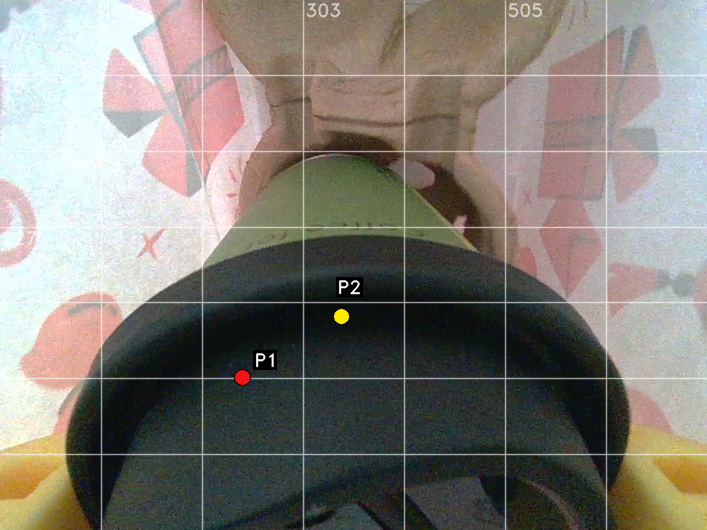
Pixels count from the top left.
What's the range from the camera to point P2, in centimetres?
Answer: around 6.0 centimeters
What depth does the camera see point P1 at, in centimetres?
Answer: around 5.7 centimeters
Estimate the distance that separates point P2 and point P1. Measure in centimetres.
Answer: around 1.5 centimeters
